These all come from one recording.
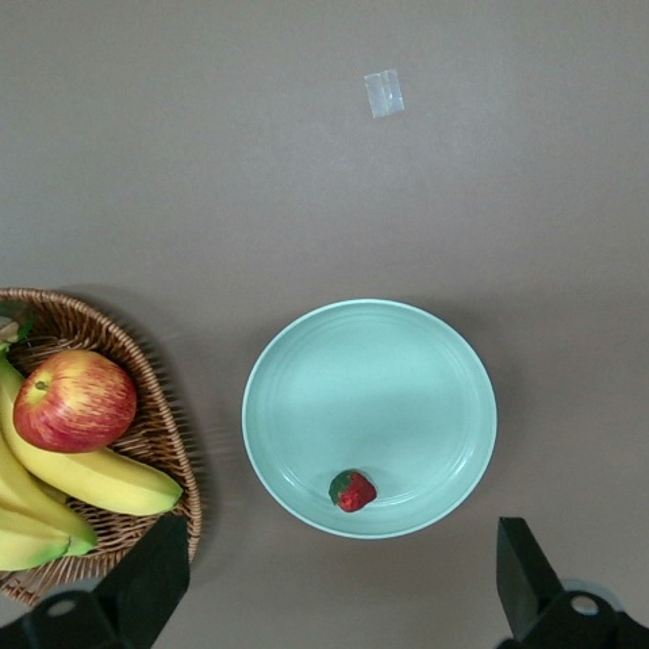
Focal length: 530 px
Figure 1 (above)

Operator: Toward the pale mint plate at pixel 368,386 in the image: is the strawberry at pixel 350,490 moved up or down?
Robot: up
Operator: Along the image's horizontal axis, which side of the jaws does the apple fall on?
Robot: left
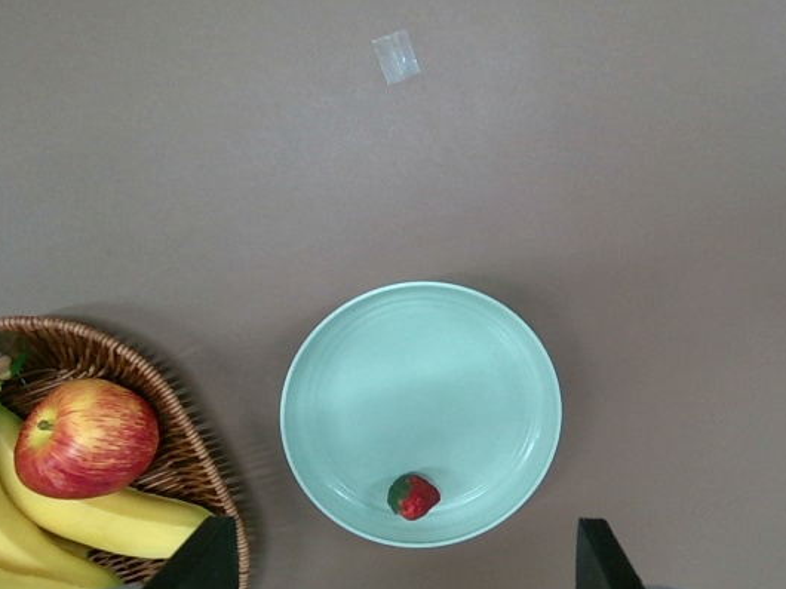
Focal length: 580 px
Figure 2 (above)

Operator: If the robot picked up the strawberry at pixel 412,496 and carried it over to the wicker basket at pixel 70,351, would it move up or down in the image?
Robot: up
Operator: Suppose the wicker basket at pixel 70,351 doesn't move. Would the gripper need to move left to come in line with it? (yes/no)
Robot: Yes.
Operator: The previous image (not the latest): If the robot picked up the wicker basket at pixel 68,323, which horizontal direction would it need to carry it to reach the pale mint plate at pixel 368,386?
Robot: right
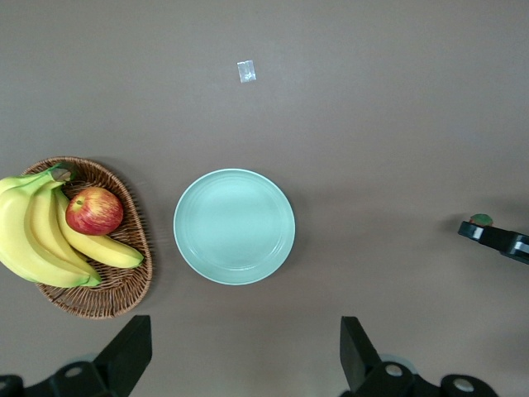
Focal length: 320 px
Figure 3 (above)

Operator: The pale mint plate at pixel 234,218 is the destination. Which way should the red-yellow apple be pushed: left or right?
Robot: right
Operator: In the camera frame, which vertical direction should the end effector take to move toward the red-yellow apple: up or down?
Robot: up
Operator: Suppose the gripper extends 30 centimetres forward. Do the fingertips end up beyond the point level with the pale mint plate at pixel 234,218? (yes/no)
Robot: No.
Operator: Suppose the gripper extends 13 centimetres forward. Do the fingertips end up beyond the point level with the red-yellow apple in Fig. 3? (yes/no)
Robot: No.
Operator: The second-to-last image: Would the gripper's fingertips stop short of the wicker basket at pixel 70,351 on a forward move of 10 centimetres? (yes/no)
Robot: Yes.
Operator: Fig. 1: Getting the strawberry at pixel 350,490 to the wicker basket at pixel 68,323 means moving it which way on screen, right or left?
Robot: left
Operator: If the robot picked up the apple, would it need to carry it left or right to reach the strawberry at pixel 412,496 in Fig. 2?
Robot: right
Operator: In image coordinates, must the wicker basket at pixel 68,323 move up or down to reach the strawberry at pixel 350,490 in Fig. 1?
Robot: down
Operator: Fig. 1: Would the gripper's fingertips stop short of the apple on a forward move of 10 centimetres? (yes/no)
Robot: Yes.
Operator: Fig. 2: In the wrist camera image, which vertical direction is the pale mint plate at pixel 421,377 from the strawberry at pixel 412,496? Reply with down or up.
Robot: up
